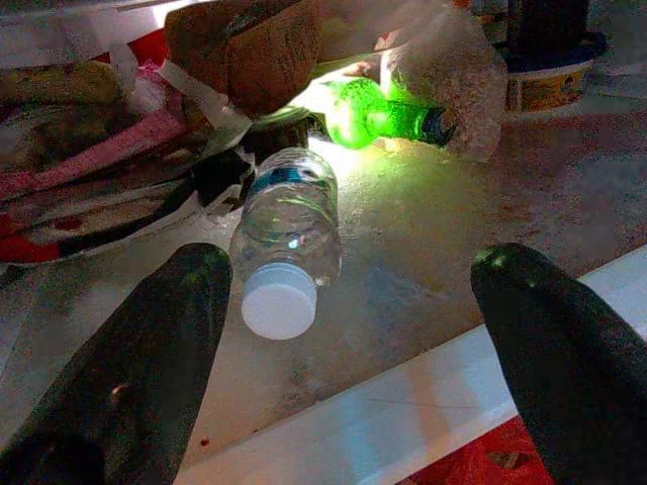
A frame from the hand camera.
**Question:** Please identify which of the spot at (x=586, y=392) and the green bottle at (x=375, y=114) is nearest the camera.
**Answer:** The spot at (x=586, y=392)

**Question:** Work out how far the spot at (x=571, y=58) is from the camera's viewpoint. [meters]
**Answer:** 0.371 m

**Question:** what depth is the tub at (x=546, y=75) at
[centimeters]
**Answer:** 37.4 cm

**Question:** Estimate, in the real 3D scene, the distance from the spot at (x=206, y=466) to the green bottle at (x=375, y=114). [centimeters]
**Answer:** 31.1 cm

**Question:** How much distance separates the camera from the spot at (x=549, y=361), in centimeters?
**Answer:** 7.2 cm

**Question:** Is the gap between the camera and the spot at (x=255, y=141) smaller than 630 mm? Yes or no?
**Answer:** Yes

